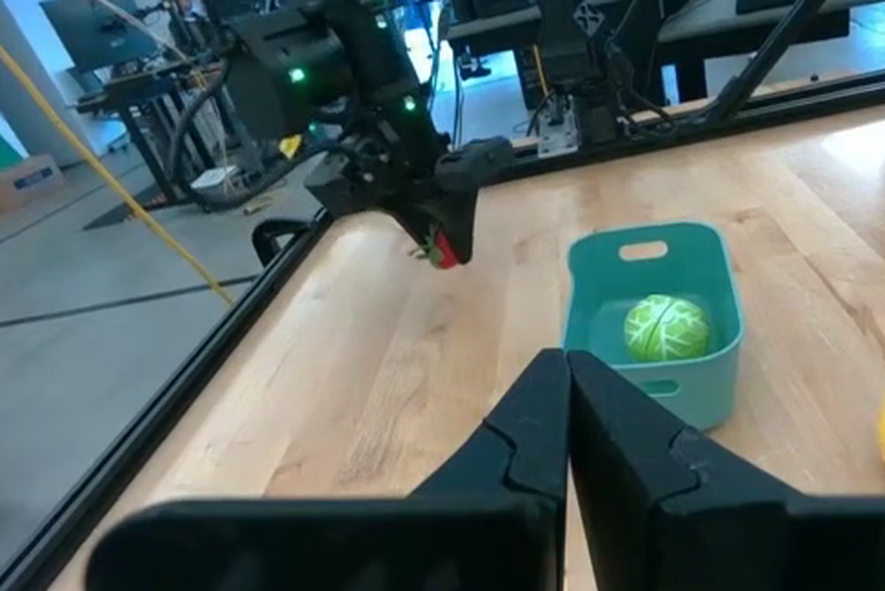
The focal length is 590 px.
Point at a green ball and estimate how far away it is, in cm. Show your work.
Position in the image: (667, 333)
Edge pixels: (626, 328), (707, 328)
Apparent size = 707 − 626 = 81 px
True size ≈ 4.7 cm
Distance = focal length × true size / apparent size = 590 × 4.7 / 81 = 34.2 cm
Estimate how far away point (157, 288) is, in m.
3.161
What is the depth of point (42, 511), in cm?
179.5
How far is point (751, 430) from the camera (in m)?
0.315
